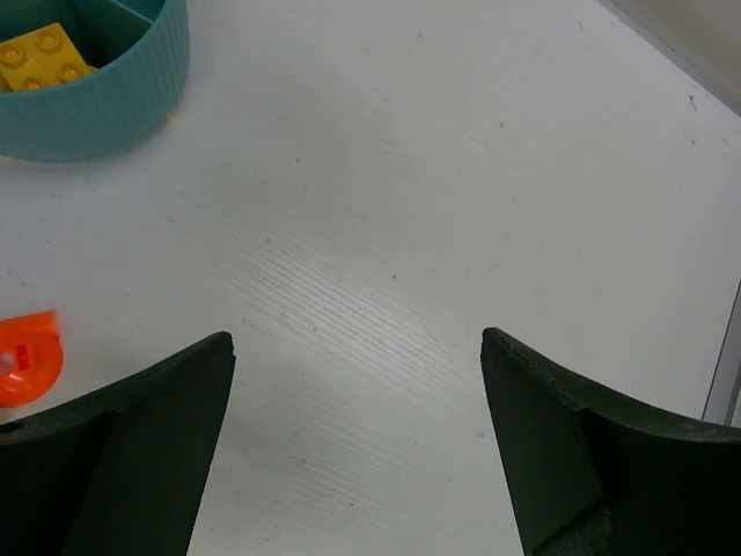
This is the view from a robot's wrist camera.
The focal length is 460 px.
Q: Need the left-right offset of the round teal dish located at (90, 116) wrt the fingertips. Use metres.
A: Close to 0.124 m left.
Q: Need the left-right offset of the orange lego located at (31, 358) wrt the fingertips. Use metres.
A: Close to 0.175 m left.
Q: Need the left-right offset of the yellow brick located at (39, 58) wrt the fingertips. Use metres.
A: Close to 0.139 m left.
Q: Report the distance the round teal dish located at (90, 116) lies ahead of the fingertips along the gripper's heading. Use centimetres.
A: Looks like 11.1 cm.
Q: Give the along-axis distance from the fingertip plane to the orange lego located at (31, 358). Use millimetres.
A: About 42 mm.
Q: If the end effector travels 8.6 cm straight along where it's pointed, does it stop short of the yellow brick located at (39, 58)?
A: yep
